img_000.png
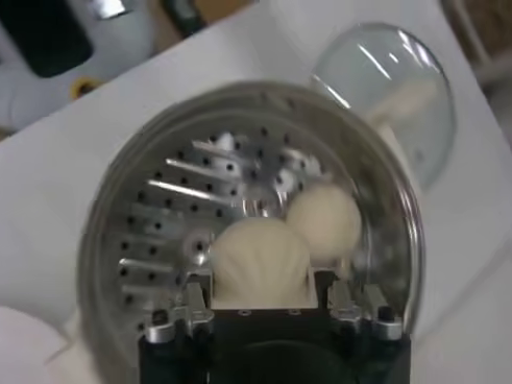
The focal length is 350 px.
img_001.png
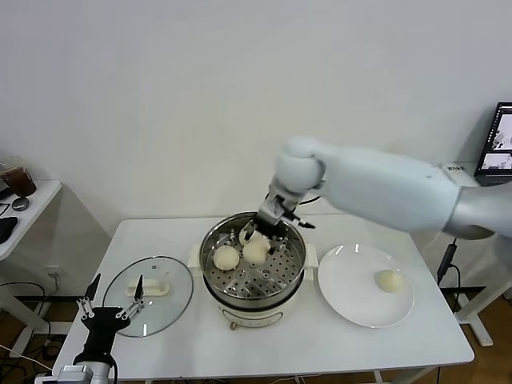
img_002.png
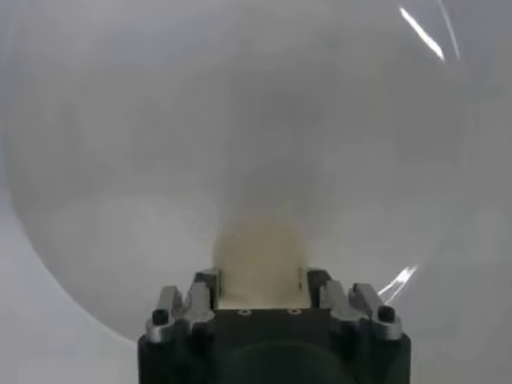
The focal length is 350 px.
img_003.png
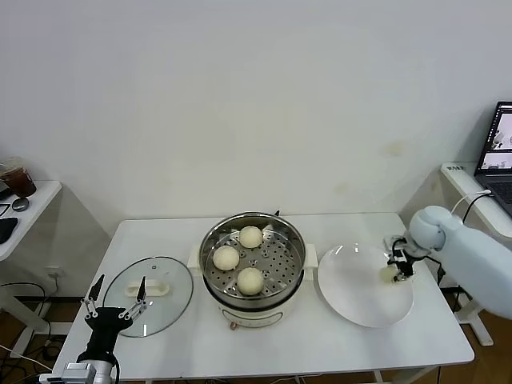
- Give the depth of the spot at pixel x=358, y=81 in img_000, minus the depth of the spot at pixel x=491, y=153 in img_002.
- 28.0 centimeters.
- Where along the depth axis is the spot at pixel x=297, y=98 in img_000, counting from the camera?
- 29.0 centimeters.
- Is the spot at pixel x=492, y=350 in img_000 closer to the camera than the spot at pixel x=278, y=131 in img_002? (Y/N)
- N.
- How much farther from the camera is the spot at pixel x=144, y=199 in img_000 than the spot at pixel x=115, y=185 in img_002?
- 7.2 centimeters.
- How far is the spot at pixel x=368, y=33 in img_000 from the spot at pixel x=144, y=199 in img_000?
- 47.1 centimeters.
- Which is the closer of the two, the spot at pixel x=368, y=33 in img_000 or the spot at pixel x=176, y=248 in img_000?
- The spot at pixel x=176, y=248 in img_000.
